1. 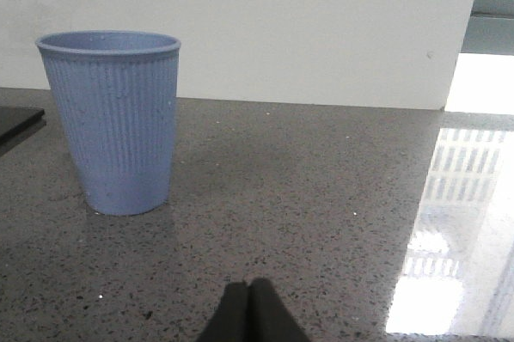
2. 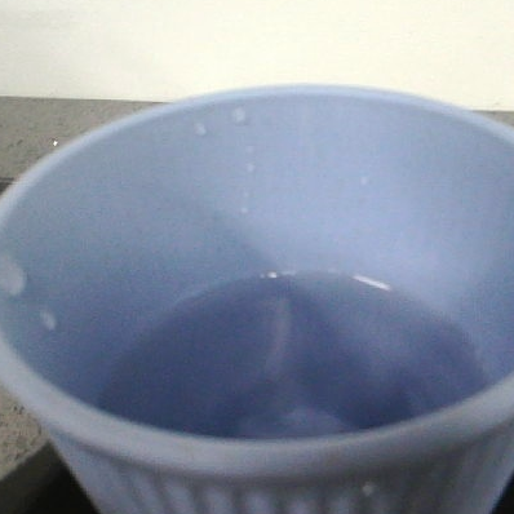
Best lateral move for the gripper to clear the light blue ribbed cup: left.
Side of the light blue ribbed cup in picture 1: left.
